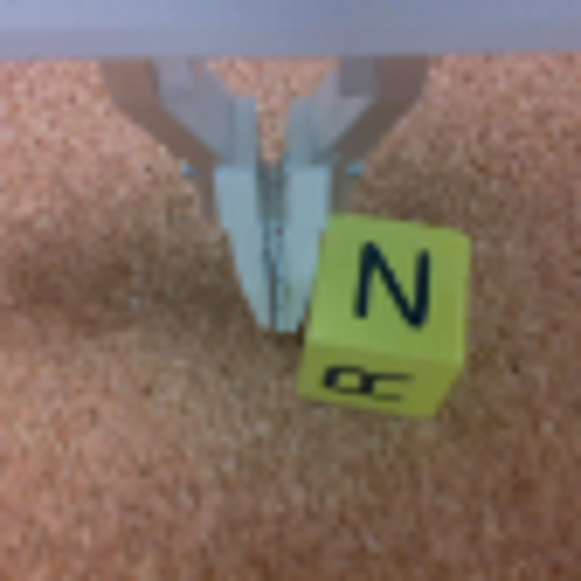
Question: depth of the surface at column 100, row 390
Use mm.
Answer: 184mm

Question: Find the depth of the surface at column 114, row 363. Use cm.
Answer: 18.8cm

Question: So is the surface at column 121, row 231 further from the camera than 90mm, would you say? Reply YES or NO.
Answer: YES

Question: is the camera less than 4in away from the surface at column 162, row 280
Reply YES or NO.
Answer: NO

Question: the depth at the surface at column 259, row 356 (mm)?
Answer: 191mm

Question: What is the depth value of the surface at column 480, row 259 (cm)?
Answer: 20.8cm

